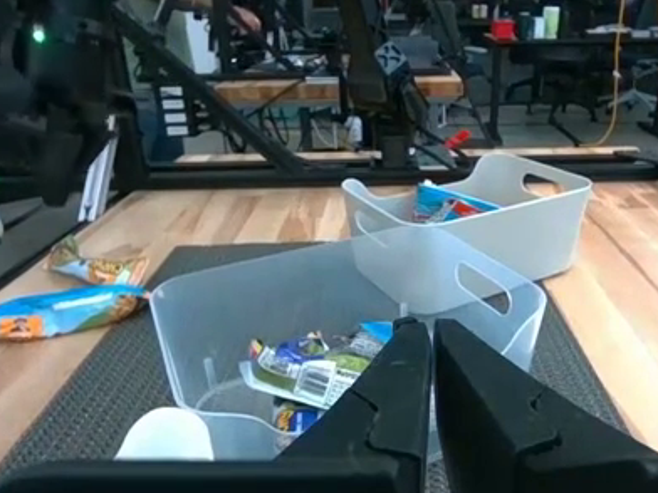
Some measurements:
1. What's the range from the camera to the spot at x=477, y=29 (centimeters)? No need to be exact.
311
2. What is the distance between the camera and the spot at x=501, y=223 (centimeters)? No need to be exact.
40
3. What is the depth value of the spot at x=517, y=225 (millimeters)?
411
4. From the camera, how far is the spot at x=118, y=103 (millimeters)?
503
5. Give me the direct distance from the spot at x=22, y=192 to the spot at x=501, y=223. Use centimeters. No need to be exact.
73
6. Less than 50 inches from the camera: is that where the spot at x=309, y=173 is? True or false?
True
